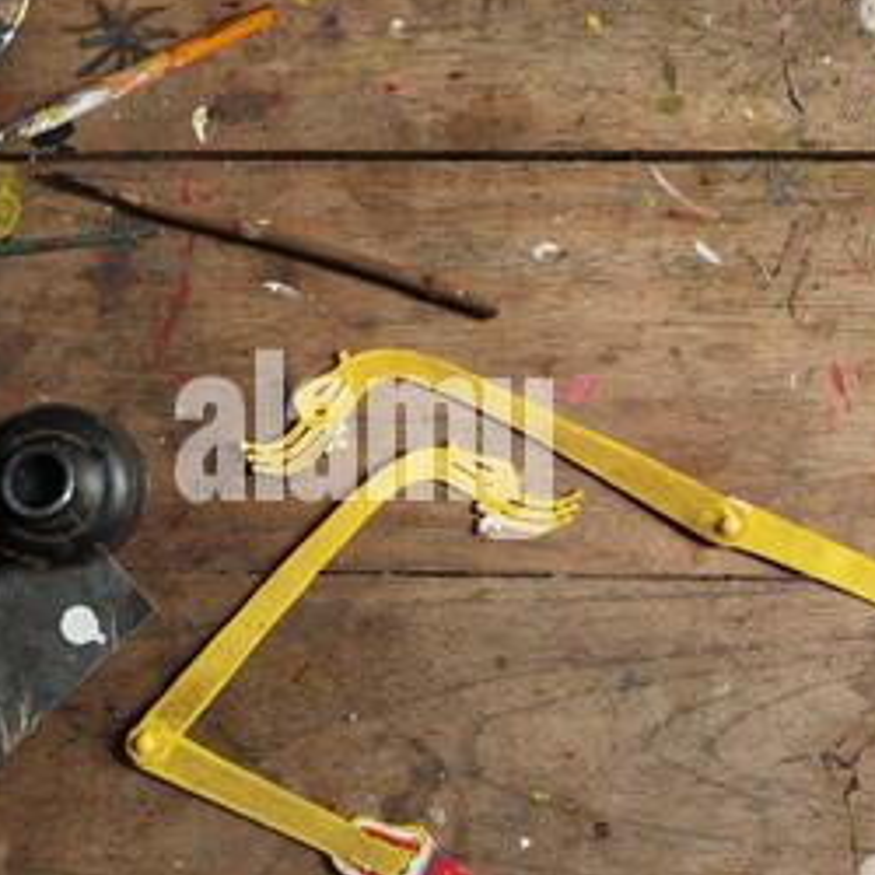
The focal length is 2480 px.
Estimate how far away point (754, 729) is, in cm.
84.6
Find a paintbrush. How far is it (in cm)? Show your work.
Position in the image: (281, 246)
Edge pixels: (36, 176), (498, 309)
Apparent size = √((498 − 36)² + (309 − 176)²) = 481 px
True size ≈ 16.4 cm
Depth = focal length × true size ÷ apparent size = 2480 × 16.4 ÷ 481 = 84.6 cm
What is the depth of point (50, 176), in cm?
86.0
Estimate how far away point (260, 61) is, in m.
0.86
